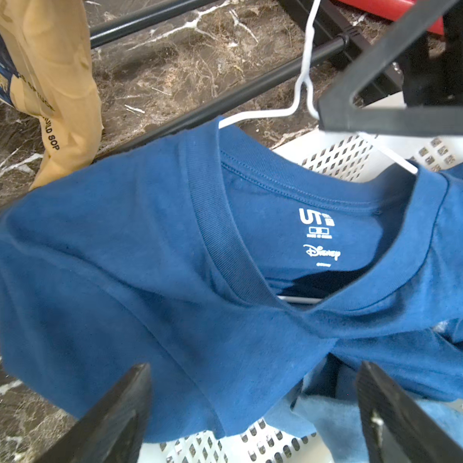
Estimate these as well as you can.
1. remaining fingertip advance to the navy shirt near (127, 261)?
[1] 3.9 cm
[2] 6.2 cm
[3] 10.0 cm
[2]
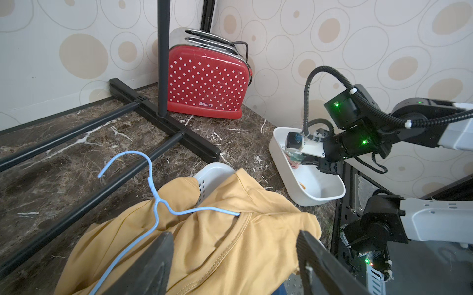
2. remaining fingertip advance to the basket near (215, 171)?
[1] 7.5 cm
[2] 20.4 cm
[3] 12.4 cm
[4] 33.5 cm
[2]
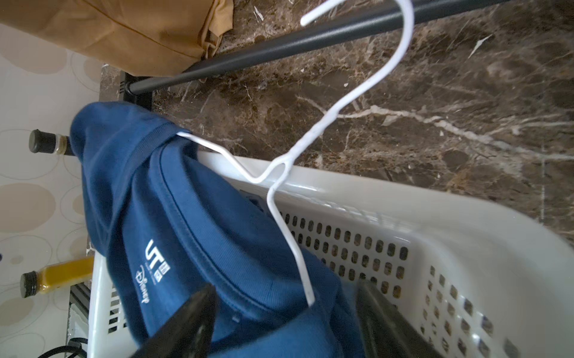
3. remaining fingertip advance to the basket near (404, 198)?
1.2 cm
